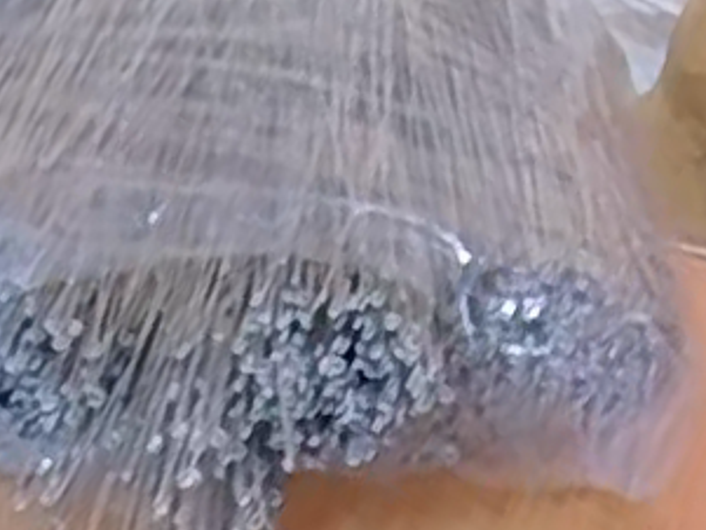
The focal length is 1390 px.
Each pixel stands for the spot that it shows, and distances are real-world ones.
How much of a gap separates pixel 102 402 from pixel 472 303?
0.084 m

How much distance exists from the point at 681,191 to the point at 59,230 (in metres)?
0.251

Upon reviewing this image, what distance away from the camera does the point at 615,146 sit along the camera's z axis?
1.240ft

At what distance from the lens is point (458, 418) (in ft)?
1.073

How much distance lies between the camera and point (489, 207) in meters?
0.328

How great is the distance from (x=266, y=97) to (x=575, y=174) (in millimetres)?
84

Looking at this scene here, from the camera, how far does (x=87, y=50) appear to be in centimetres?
39.0

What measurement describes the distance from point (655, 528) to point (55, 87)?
0.193 meters

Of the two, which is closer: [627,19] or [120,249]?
[120,249]

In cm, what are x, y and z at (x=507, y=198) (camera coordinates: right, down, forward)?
(3.7, -1.6, 33.1)

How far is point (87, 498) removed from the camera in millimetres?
298

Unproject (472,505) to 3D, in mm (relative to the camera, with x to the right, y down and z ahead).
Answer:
(31, 61, 352)

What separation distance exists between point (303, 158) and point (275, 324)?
6.0 cm

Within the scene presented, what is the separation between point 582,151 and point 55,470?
0.152 metres

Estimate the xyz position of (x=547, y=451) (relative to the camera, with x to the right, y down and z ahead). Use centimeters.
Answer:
(4.7, 4.5, 33.3)

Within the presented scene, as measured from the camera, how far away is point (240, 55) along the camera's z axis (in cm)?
38.5

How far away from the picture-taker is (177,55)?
38.8 cm

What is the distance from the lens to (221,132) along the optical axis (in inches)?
13.94

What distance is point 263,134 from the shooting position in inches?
13.81
